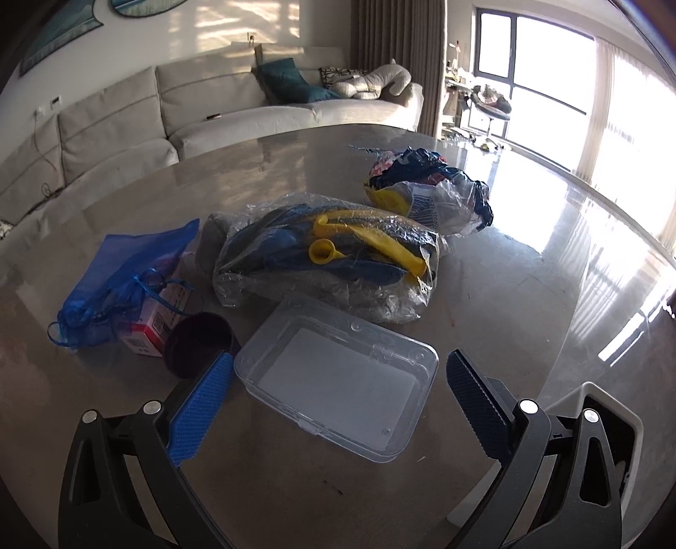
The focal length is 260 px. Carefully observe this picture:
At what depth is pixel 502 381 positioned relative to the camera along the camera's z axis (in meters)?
0.129

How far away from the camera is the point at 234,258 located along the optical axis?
0.133 m

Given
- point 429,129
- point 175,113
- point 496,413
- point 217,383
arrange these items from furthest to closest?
point 429,129
point 175,113
point 217,383
point 496,413

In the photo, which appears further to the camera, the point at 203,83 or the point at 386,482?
the point at 203,83

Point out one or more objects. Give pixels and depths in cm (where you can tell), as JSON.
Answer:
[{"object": "dark cup", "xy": [198, 346], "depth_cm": 14.1}, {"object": "grey table", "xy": [485, 270], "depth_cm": 20.2}, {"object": "small pink carton", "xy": [156, 325], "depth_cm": 13.0}, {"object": "white bin", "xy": [608, 426]}, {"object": "blue mesh pouch", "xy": [122, 286]}, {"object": "clear plastic box", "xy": [338, 375]}]

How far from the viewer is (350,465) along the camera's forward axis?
0.331 feet

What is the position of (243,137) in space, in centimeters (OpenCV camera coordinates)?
(-45.0, -68.4, 102.0)

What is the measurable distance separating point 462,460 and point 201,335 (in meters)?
0.165

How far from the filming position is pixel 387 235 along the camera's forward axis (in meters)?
0.138

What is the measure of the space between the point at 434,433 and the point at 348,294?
88mm

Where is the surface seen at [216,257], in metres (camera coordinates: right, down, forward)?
(-0.084, -0.018, 0.164)

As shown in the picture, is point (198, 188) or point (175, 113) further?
point (175, 113)

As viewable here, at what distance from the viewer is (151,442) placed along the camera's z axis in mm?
45

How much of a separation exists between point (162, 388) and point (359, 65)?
8.948 feet

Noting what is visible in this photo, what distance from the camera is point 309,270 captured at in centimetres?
13.1

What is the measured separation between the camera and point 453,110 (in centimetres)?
271.8

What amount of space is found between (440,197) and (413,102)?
1878 millimetres

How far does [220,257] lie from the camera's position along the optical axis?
138 millimetres
